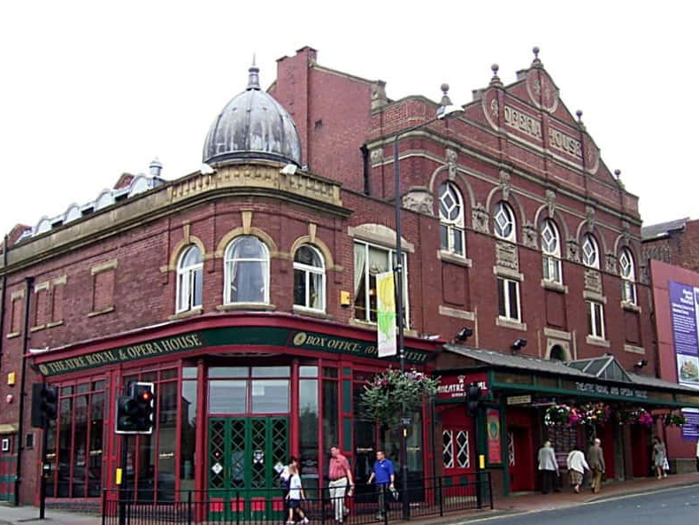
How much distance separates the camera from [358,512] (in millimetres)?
23310

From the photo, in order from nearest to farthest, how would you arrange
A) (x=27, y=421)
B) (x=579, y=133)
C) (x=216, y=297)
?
(x=216, y=297), (x=27, y=421), (x=579, y=133)

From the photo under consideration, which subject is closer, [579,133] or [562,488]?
[562,488]

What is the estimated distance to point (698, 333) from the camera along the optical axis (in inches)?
1712

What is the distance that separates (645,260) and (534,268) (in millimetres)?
9730

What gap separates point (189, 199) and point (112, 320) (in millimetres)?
5098

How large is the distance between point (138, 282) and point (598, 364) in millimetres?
15637

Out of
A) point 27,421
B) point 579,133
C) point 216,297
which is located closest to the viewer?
point 216,297

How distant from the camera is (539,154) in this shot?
35153 millimetres

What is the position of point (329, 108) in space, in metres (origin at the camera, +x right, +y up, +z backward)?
(-0.72, 5.58, -33.15)

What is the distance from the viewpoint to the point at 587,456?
30.9 m

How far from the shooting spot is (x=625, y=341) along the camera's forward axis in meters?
38.2

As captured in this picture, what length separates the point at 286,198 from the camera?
954 inches

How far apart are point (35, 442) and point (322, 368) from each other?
11.2m

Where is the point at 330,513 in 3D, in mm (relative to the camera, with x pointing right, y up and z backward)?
(-466, -6127, -22465)

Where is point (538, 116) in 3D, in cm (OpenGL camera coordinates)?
(743, 574, -3595)

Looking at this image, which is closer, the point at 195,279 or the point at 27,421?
the point at 195,279

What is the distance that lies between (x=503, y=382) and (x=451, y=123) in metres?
9.51

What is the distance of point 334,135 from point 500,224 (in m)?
6.77

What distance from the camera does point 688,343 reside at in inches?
1674

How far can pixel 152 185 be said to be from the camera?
3239 cm

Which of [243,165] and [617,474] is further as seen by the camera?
[617,474]

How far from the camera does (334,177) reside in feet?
106
